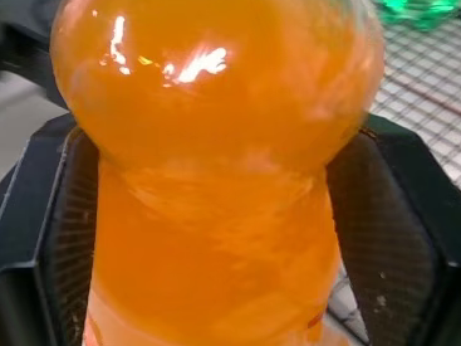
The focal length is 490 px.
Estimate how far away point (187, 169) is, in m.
0.074
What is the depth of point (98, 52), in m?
0.074
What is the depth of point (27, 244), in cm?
6.2
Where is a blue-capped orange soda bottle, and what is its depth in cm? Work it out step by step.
Pixel: (211, 146)
Edge pixels: (69, 106), (369, 106)
Size in pixels = 369 − 69 = 300 px
Actual size ≈ 4.8 cm
Depth = focal length × actual size ÷ size in pixels = 490 × 4.8 ÷ 300 = 7.8 cm
